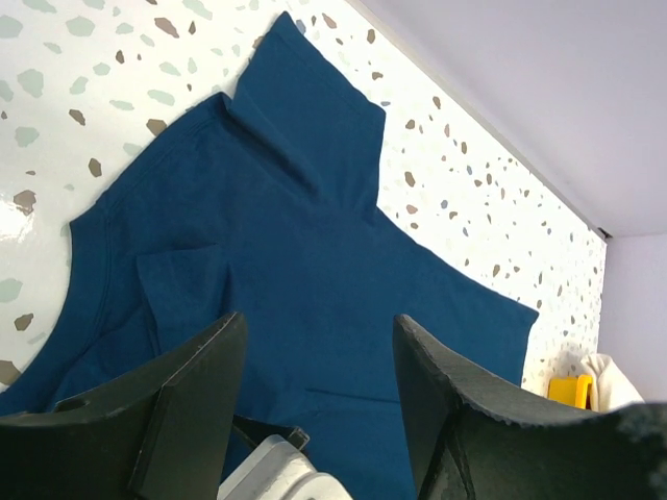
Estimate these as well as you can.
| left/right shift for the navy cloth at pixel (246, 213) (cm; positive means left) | 8 |
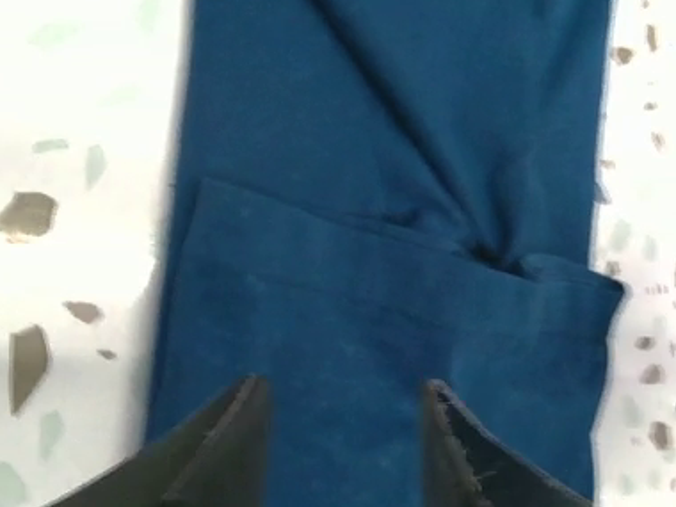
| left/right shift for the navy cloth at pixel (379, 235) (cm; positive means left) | -1 |
